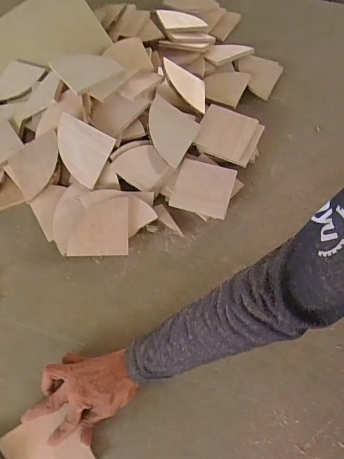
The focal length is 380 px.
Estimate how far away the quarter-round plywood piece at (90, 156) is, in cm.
66.0
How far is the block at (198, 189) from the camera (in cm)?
68.5
